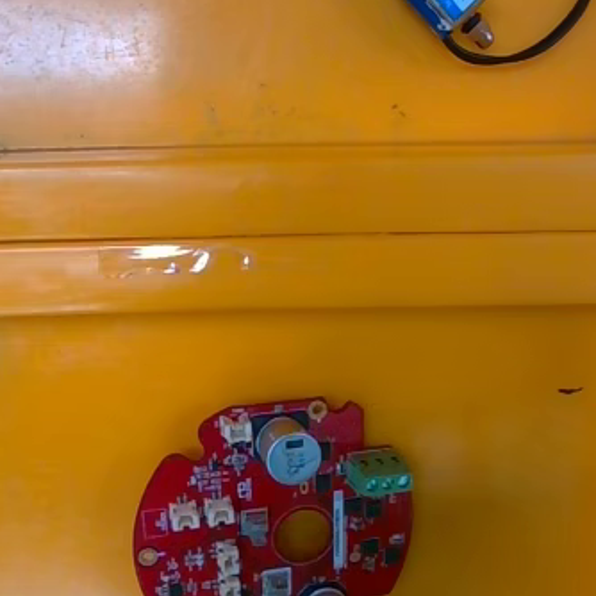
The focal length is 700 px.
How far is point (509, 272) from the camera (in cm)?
14.6
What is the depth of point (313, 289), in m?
0.147
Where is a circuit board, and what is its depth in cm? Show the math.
Location: (222, 543)
Edge pixels: (135, 551), (411, 519)
Size in pixels = sqrt((411 - 135)**2 + (551 - 519)**2) = 278 px
Physical size ~ 9.1 cm
Distance = focal length * physical size / size in pixels = 700 * 9.1 / 278 = 22.9 cm
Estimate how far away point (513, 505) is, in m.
0.234
